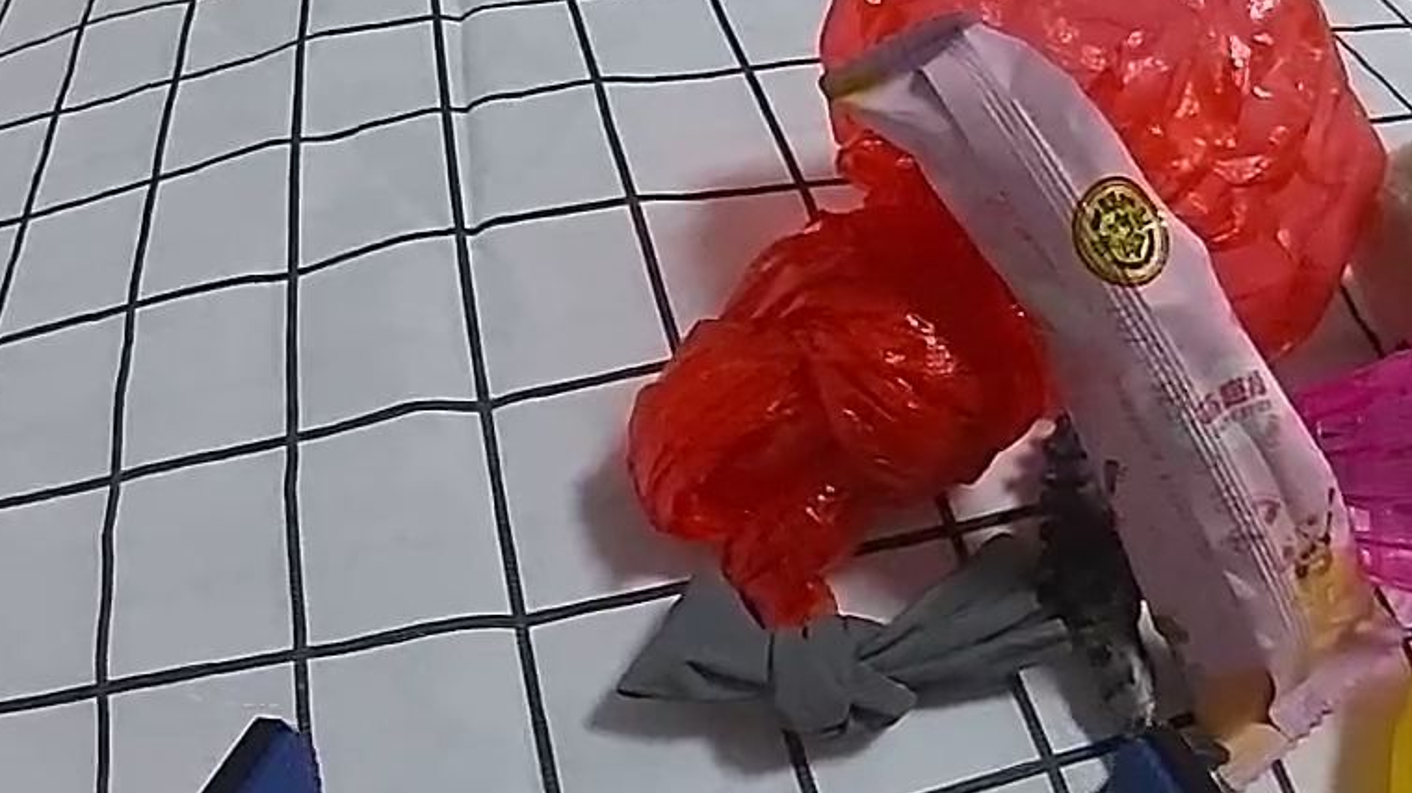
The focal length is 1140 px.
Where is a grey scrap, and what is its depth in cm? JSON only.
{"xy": [833, 676], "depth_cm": 16.4}
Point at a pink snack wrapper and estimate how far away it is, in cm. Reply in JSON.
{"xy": [1236, 533], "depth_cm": 15.5}
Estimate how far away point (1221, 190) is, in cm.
17.9
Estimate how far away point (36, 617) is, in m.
0.184
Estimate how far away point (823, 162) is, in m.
0.258
